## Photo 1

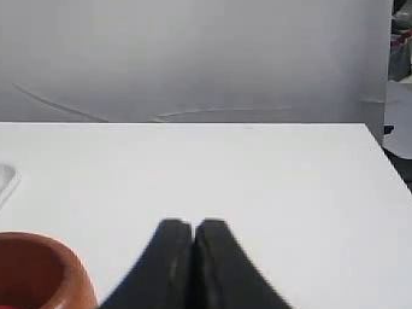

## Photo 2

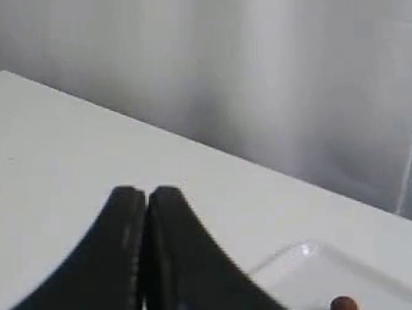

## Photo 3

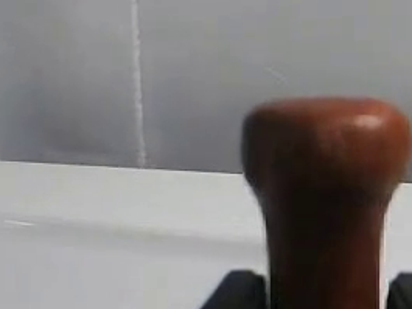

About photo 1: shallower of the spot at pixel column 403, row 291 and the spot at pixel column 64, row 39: spot at pixel column 403, row 291
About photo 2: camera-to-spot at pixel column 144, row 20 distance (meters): 0.932
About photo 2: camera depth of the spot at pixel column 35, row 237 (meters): 0.722
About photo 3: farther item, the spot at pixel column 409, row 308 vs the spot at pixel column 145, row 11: spot at pixel column 145, row 11
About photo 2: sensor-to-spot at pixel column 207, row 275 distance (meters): 0.087
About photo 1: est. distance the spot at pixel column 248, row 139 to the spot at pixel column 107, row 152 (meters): 0.167
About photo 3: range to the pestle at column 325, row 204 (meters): 0.104
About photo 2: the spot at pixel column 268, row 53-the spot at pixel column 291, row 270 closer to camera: spot at pixel column 291, row 270
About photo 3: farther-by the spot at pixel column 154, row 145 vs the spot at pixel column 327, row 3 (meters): 0.107
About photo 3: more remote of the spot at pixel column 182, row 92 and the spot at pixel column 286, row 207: spot at pixel column 182, row 92
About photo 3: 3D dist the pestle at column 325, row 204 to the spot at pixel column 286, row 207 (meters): 0.006
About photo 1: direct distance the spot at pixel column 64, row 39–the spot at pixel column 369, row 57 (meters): 0.400
